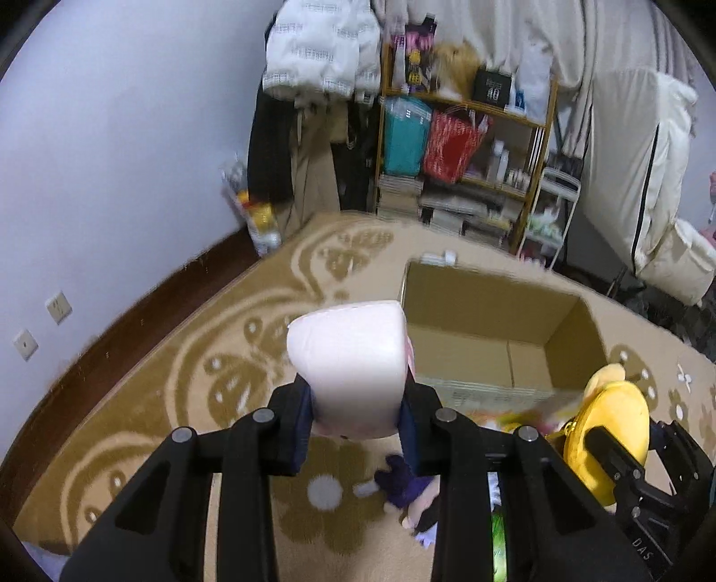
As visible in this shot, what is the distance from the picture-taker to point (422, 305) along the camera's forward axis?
0.33 metres

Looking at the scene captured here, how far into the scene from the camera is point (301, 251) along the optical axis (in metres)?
0.53

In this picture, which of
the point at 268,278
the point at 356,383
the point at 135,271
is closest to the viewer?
the point at 356,383

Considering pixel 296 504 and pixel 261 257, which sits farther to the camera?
pixel 261 257

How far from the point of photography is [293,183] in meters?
1.08

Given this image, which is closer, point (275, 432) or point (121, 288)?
point (275, 432)

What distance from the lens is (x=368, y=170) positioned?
3.807ft

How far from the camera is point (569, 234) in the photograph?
1110 millimetres

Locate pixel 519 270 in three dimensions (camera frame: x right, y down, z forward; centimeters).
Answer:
(34.9, -4.5, 50.7)

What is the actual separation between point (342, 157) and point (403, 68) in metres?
0.49

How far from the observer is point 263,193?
1035mm

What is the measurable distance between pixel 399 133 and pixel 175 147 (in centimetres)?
86.4

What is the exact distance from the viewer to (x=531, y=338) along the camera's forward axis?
1.083ft

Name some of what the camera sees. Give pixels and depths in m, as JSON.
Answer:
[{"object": "pink swirl cushion", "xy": [348, 353], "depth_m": 0.094}]

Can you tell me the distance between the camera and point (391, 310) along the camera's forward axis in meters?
0.10

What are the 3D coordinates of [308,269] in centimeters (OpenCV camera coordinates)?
(-7.9, -4.0, 47.8)

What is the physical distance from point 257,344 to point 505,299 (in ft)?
1.04

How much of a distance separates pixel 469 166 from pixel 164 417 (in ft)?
4.29
